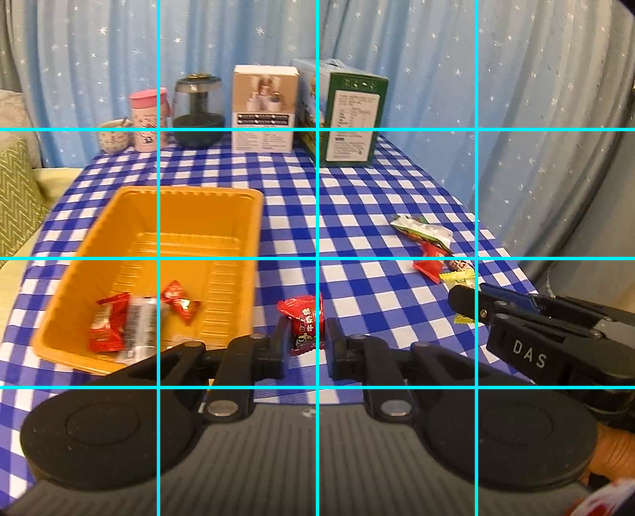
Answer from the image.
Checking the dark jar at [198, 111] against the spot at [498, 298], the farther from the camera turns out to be the dark jar at [198, 111].
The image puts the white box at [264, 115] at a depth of 58 cm.
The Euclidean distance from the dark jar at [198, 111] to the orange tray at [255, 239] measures 44 cm.
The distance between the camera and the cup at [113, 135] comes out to 55 cm.
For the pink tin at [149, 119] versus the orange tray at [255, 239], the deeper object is the pink tin.
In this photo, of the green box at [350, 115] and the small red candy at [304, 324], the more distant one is the green box.
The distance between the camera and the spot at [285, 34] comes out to 62 cm.
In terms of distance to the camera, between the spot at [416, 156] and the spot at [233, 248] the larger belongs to the spot at [416, 156].
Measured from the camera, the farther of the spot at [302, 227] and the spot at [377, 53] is the spot at [377, 53].
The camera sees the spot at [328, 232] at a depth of 45 cm.
